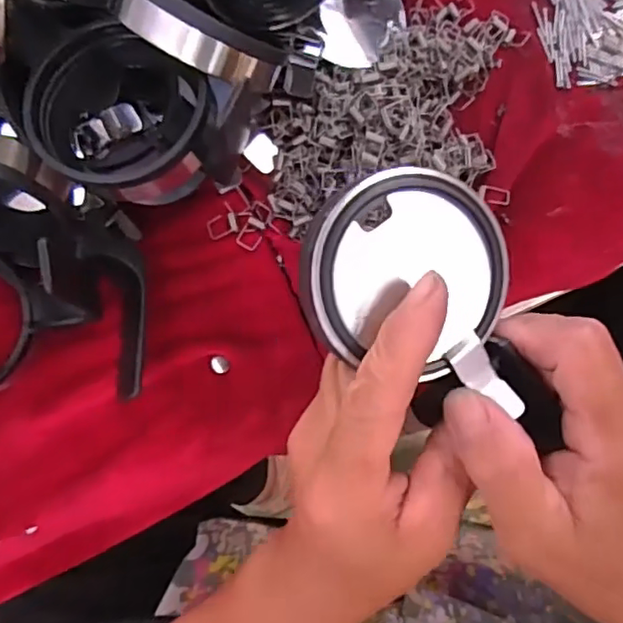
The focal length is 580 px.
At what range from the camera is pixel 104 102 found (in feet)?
0.97

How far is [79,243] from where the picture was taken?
0.910 feet

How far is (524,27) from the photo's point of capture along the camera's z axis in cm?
30.3

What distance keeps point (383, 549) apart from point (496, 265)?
0.11 meters

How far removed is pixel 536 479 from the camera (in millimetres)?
186

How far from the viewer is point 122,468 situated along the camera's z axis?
289 mm

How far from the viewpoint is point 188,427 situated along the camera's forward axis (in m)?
0.29

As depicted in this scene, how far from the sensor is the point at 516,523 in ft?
0.60

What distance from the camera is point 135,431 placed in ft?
0.96

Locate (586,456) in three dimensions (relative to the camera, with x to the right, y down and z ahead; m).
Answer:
(0.093, 0.049, 0.181)

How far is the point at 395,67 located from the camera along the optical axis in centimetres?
27.8

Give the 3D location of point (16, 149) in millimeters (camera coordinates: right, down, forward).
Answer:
(-113, -62, 253)

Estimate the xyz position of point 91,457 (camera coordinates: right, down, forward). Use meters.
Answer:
(-0.102, 0.071, 0.292)

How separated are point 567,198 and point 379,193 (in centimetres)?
15.1

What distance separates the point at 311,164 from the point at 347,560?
178 millimetres
